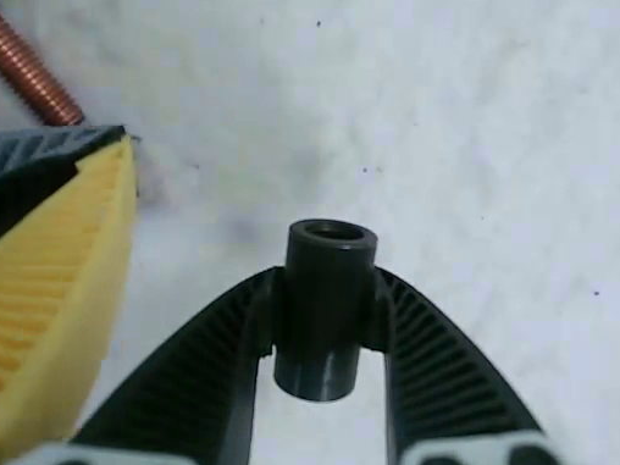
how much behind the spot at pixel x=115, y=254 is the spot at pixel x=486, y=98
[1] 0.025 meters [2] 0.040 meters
2

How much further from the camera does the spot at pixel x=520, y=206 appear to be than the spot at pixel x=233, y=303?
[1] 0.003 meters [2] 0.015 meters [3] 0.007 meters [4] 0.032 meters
4

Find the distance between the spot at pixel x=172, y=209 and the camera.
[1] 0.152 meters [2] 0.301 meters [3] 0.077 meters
1

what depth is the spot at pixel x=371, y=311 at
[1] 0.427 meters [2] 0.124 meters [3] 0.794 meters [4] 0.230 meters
2

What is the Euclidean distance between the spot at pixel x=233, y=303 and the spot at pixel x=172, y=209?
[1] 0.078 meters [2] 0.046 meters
2

